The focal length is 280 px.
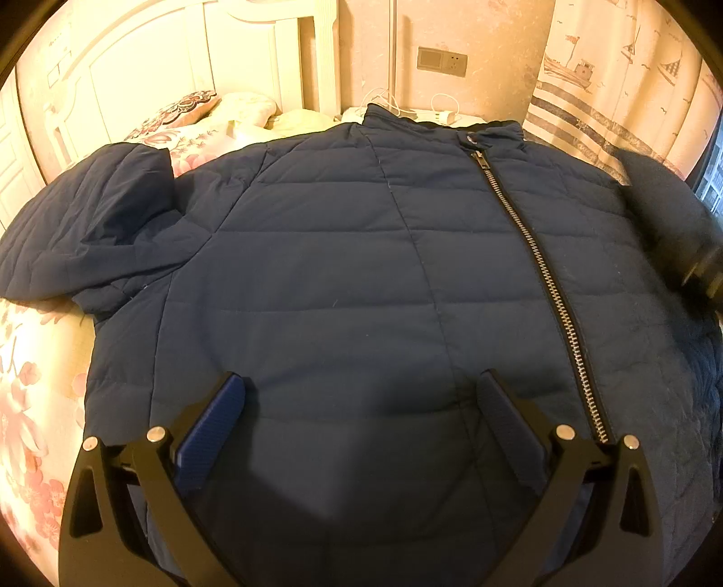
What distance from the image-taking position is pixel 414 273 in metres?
0.131

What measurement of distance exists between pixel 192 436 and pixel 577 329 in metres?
0.172

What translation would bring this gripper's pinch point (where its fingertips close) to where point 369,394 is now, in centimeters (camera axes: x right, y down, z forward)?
(0.4, 0.3, -2.9)

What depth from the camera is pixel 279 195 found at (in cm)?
16.3

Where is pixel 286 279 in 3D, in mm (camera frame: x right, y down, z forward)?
(-35, -8, 128)

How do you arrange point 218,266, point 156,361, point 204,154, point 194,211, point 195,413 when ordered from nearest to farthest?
point 195,413
point 156,361
point 218,266
point 194,211
point 204,154

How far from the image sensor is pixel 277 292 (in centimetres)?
12.4

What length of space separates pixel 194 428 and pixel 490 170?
0.256 metres

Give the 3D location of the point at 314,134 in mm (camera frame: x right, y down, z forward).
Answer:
(-43, -149, 223)

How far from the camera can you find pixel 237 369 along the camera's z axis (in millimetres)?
106

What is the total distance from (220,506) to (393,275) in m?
0.126

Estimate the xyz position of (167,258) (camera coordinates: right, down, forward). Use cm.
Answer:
(-10.7, -2.0, 12.6)

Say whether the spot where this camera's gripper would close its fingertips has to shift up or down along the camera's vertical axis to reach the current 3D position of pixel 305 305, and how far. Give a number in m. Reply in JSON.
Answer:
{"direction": "up", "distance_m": 0.031}

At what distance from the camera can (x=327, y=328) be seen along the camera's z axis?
0.385ft

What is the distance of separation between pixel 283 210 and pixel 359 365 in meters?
0.101

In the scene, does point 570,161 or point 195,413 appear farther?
point 570,161

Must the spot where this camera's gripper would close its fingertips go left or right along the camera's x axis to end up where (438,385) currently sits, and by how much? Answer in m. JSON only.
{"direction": "right", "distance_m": 0.032}

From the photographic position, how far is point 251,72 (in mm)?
658

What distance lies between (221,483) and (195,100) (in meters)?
0.879

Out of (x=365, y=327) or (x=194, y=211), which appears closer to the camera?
(x=365, y=327)

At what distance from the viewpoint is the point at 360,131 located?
22.7 cm

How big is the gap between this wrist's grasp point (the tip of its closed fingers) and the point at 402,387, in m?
0.032

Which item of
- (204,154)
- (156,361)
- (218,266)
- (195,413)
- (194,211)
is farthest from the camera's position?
(204,154)

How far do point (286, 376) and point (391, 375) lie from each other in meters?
0.042

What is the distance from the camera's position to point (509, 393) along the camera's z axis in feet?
0.275

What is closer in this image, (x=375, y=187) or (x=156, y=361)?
(x=156, y=361)

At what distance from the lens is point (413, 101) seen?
2.630 ft
